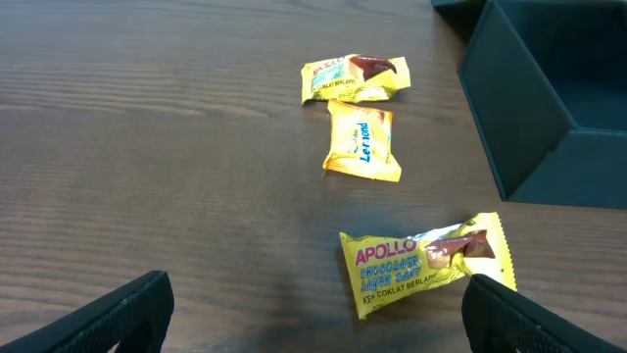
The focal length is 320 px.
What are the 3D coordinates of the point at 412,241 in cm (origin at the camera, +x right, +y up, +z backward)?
(5.8, -3.8, -18.8)

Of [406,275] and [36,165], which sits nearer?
[406,275]

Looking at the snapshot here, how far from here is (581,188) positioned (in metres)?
0.229

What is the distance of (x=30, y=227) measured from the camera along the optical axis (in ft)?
0.753

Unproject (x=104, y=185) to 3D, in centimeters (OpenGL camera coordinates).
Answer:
(-17.0, -0.7, -25.4)

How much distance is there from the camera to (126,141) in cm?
28.3

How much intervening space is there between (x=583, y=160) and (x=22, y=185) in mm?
413

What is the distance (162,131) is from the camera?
0.955 feet

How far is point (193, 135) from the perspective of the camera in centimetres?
28.9

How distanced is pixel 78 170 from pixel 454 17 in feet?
1.550

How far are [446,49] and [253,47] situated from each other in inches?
9.21

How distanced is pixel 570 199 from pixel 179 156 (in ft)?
1.038

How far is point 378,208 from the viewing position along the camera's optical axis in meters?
0.245

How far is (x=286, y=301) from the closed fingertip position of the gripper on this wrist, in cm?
11.7

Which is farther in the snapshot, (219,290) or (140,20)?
(140,20)

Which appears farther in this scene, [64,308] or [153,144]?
[153,144]

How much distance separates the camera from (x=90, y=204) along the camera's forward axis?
242 millimetres

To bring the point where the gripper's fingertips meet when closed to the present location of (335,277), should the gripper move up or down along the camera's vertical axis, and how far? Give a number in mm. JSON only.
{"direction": "down", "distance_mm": 33}

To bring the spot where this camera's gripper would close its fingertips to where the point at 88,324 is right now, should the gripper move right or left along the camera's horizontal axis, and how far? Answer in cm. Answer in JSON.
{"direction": "left", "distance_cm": 4.4}

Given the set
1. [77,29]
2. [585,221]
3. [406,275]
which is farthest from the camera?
[77,29]

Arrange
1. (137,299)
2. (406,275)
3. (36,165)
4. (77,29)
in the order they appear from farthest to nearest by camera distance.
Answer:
(77,29) > (36,165) > (406,275) > (137,299)

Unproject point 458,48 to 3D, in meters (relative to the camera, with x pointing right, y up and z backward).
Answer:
(0.176, 0.157, -0.387)

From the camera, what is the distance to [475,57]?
31.5 centimetres

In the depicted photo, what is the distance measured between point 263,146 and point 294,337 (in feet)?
0.518

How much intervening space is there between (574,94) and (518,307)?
14.46 inches

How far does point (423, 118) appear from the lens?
1.013 ft

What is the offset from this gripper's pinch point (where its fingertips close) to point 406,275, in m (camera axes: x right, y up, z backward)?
(0.054, -0.024, -0.090)
